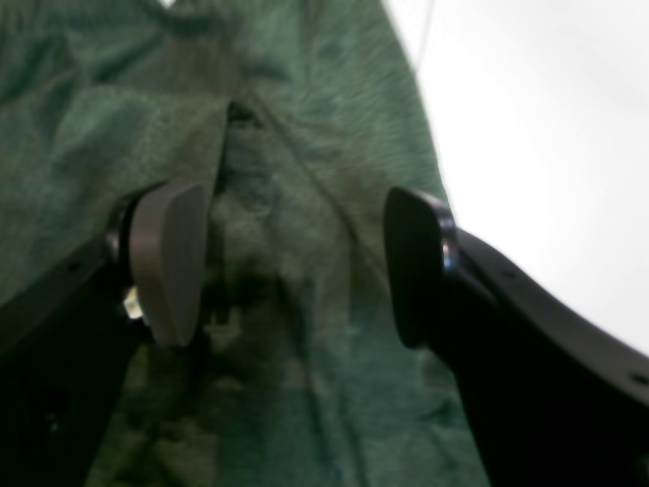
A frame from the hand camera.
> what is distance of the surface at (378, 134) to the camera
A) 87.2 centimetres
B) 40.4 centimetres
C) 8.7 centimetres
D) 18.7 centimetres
D) 18.7 centimetres
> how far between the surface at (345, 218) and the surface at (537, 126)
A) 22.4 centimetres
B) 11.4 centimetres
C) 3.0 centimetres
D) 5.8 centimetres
B) 11.4 centimetres
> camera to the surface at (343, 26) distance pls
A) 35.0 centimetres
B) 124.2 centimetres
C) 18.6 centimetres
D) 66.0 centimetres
C) 18.6 centimetres
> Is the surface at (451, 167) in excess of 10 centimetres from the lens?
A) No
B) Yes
B) Yes
